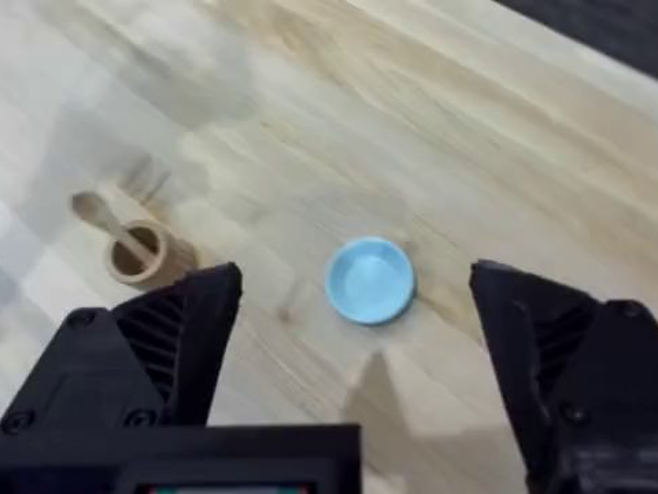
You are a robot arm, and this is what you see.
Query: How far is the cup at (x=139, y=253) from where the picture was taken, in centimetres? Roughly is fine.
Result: 46 cm.
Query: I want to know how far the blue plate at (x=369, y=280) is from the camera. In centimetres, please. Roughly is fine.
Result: 45 cm.
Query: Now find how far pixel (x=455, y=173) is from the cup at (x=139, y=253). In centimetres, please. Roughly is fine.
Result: 30 cm.
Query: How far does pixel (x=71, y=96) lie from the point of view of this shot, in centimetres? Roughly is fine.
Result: 59 cm.
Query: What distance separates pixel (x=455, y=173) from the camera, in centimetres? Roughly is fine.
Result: 48 cm.
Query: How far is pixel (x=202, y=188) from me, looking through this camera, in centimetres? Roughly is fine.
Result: 52 cm.
